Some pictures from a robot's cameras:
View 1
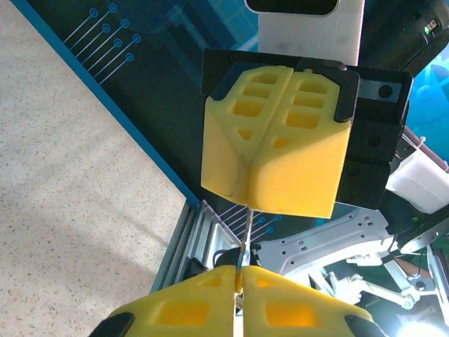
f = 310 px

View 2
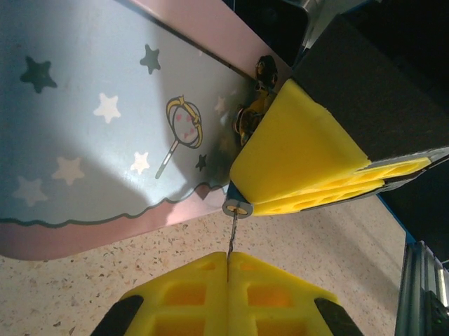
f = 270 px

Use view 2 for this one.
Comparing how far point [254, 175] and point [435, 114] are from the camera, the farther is point [254, 175].
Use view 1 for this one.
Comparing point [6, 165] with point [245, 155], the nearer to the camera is point [245, 155].
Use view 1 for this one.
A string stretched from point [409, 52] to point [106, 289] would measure 41 cm.
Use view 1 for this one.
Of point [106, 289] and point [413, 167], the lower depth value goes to point [413, 167].
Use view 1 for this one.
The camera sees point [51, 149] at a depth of 45 cm.
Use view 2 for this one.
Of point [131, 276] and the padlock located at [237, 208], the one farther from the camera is point [131, 276].
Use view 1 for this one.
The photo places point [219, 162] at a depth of 10 cm.
